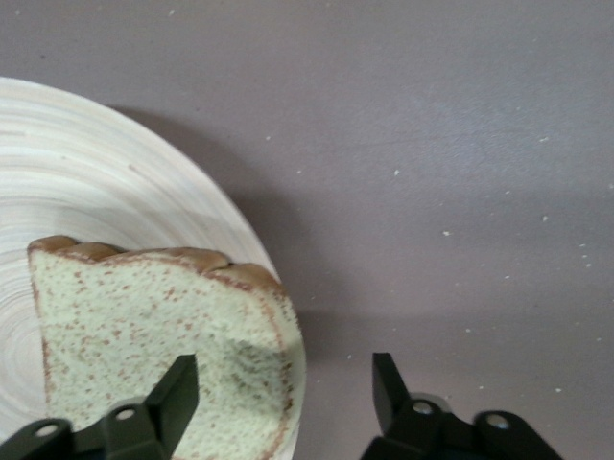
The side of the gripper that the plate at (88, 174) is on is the left.
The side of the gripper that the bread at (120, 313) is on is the left.
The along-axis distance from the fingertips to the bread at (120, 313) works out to 16 millimeters.
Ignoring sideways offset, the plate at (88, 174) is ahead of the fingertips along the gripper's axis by 29 millimeters.
